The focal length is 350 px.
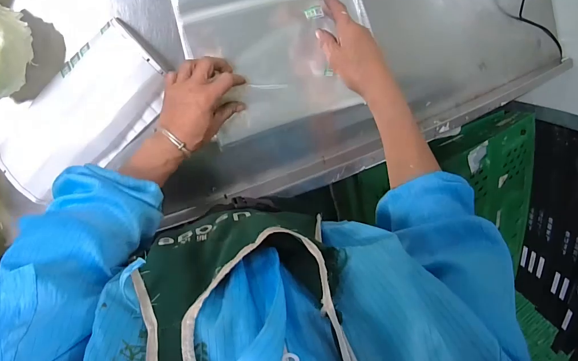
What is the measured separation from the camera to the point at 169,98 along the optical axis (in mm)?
420

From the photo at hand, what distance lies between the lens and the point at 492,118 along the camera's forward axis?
0.831 meters

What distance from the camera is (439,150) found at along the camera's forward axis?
2.406 ft

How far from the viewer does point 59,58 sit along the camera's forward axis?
1.305 feet

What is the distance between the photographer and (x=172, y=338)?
0.666ft

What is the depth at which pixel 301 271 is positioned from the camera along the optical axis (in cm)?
29.6

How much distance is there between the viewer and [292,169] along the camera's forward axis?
530 mm

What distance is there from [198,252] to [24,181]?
31.1 centimetres

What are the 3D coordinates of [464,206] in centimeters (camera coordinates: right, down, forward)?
(20.0, 3.2, 36.1)

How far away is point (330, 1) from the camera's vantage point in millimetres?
404

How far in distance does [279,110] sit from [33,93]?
377 mm

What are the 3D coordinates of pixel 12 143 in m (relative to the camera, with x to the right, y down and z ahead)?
(-0.392, -0.046, 0.388)

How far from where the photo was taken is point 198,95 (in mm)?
404

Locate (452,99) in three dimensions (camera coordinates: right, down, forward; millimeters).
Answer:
(295, -132, 564)

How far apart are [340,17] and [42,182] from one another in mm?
456

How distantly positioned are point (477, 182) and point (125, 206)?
76.6cm
